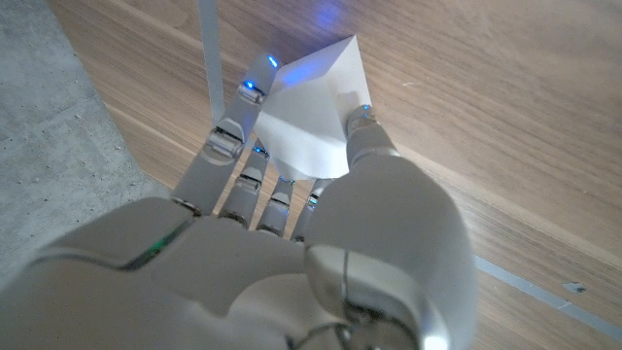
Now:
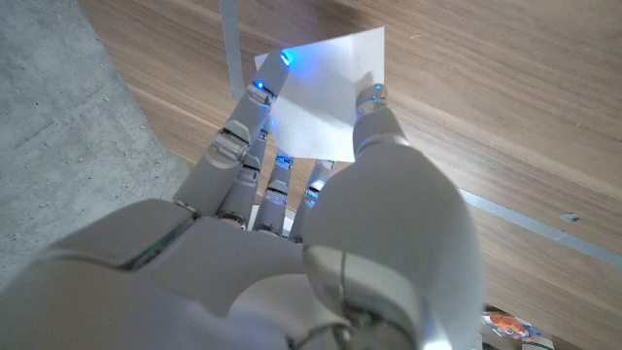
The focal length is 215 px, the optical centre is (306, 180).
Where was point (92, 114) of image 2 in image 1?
[58, 131]
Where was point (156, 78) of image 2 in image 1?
[135, 99]
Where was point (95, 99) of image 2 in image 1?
[64, 116]
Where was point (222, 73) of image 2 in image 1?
[202, 101]
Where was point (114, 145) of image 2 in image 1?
[81, 165]
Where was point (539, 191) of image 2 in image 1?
[541, 256]
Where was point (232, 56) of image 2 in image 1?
[214, 86]
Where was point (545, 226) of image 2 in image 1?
[547, 292]
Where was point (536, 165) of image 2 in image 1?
[538, 229]
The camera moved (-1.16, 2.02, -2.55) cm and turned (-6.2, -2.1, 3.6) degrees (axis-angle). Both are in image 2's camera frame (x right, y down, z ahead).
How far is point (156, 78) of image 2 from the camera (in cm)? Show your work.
Same point in image 1: (135, 99)
Lens distortion: small, but non-square pixels can throw off triangulation
Depth by eye ~ 32.8 cm
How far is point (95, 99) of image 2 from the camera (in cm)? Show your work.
Same point in image 1: (64, 116)
Lens distortion: small, but non-square pixels can throw off triangulation
Depth by eye ~ 34.3 cm
